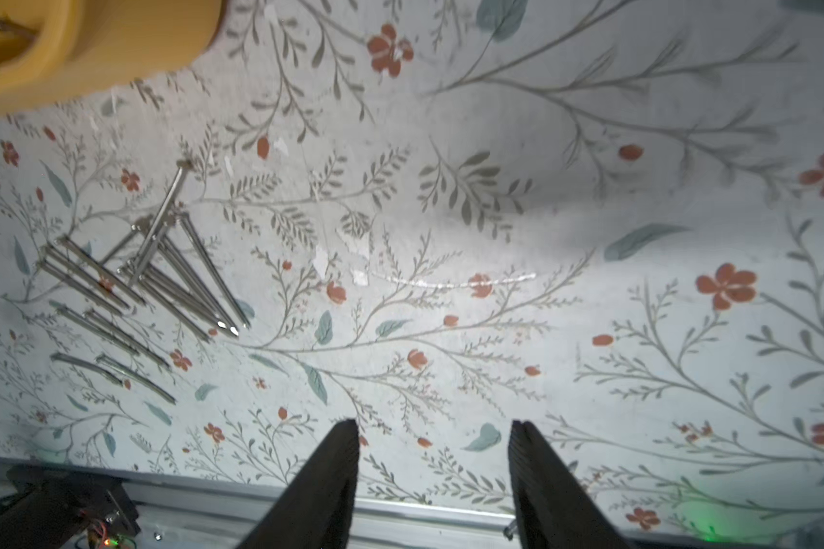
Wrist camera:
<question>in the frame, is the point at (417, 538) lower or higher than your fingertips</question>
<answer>lower</answer>
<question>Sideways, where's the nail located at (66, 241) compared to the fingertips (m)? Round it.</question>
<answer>left 0.27</answer>
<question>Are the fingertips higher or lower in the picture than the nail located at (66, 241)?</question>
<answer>lower</answer>
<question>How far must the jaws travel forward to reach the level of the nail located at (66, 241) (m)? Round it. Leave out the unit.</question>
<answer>0.15</answer>
